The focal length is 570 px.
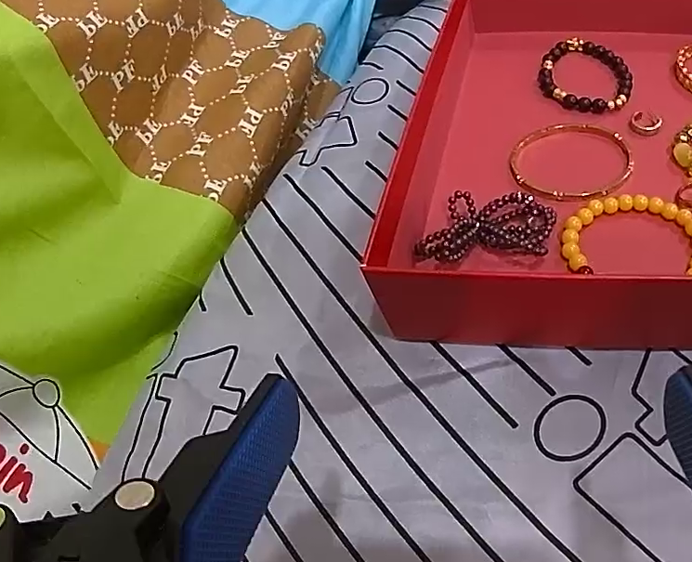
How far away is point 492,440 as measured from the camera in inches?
7.89

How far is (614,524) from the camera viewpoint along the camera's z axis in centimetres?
16.8

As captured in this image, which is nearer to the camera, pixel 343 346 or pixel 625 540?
pixel 625 540

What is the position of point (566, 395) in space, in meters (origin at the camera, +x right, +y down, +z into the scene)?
(0.080, 0.044, 0.200)

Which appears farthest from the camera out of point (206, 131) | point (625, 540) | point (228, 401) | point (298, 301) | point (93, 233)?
point (206, 131)

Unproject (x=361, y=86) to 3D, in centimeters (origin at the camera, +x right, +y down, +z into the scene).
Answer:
(0.7, -12.3, 35.2)

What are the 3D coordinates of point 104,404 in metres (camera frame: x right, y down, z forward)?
(-0.130, 0.066, 0.281)

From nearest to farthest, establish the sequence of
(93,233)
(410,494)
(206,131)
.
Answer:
(410,494), (93,233), (206,131)

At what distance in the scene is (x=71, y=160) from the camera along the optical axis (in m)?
0.27

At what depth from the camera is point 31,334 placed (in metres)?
0.25

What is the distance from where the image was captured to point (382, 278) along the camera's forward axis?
201 mm

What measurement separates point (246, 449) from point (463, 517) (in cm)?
12.2

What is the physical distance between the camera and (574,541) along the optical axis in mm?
169

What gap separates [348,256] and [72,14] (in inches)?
7.67

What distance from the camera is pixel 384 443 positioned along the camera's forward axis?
213 mm

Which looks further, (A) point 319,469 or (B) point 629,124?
(B) point 629,124

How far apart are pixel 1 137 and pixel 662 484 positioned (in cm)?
31.8

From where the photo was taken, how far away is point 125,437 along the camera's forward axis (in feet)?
0.81

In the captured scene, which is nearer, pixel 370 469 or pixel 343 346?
pixel 370 469

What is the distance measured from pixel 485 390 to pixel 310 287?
0.10 m

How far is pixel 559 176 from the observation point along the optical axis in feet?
0.86

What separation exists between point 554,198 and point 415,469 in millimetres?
142

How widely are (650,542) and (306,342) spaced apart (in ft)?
0.52
